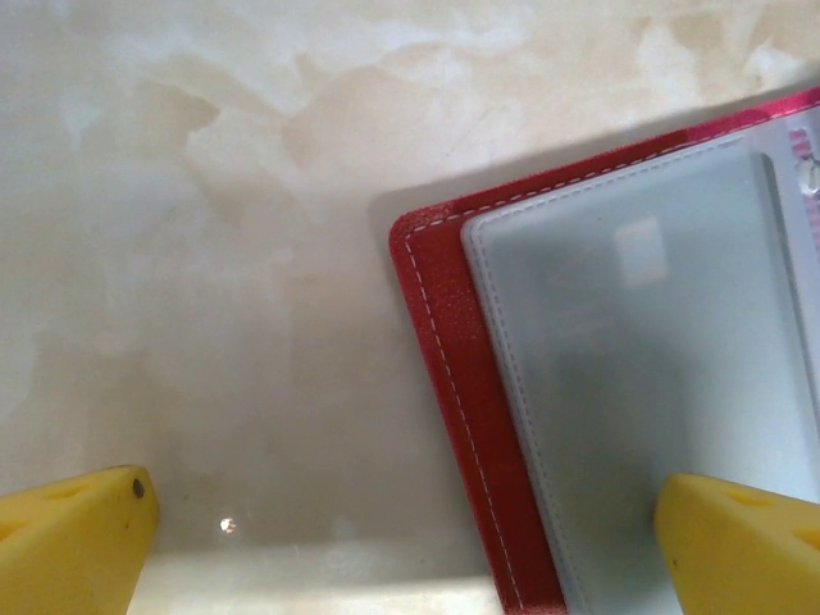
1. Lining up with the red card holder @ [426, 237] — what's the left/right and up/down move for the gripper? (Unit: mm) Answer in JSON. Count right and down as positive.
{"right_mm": 4, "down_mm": -43}
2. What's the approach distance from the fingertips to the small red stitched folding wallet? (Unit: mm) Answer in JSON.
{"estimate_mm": 17}
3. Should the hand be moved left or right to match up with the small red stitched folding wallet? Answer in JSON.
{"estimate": "right"}
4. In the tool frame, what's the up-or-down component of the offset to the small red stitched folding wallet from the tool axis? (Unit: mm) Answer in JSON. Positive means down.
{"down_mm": -31}
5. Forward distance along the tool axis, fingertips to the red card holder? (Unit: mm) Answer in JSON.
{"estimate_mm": 21}
